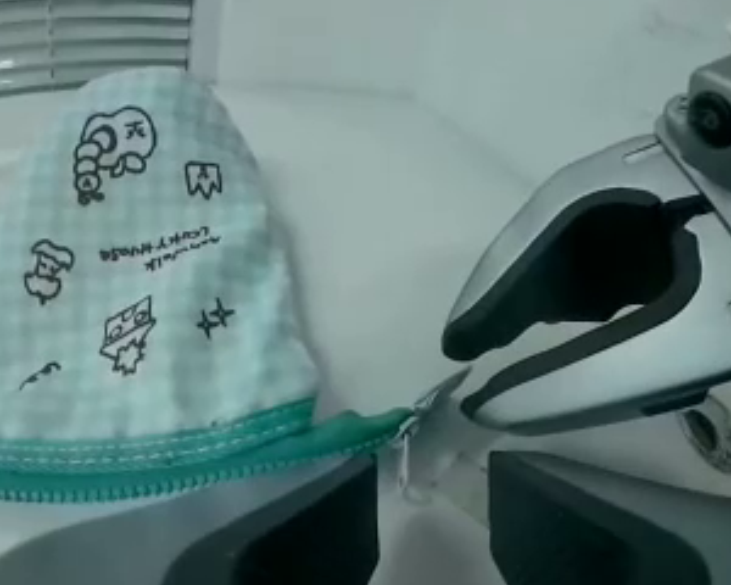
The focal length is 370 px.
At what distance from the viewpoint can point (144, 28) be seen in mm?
334

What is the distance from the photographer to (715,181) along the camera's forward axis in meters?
0.074

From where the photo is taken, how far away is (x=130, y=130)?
0.148 metres

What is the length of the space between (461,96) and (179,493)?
490mm

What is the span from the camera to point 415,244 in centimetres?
24.0

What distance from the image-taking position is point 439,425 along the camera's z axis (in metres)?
0.151

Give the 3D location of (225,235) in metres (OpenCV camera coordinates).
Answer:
(-0.061, -0.024, 0.158)

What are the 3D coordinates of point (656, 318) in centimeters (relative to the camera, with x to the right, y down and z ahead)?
(7.9, 0.8, 8.1)

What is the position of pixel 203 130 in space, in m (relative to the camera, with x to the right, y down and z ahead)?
(-0.079, -0.075, 0.165)

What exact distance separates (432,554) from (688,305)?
0.377ft

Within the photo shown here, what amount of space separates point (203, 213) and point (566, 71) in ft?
1.176

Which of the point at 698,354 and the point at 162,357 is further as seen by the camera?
the point at 162,357

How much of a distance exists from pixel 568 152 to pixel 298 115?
284mm

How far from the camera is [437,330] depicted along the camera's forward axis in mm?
188

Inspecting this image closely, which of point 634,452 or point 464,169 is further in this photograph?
point 464,169

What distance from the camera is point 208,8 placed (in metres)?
0.346

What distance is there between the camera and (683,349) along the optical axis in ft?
0.239

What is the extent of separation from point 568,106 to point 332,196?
0.259 m

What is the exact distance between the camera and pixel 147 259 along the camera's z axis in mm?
145

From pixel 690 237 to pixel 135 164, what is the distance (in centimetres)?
21.1

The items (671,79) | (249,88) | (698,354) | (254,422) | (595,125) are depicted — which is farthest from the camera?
(249,88)

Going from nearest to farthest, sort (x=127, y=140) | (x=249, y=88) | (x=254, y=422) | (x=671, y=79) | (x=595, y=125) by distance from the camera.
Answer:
(x=254, y=422), (x=127, y=140), (x=671, y=79), (x=595, y=125), (x=249, y=88)

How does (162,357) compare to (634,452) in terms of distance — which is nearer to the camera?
(162,357)
